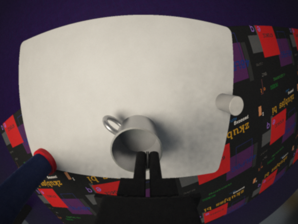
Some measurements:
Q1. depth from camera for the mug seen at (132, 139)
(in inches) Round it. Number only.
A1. 11

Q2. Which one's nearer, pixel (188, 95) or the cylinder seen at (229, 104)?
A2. cylinder seen at (229, 104)

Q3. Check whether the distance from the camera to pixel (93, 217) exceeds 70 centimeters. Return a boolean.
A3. false

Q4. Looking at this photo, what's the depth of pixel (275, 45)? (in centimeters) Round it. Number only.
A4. 25

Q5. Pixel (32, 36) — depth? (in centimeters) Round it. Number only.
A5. 77

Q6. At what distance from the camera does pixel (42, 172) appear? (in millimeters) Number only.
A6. 246

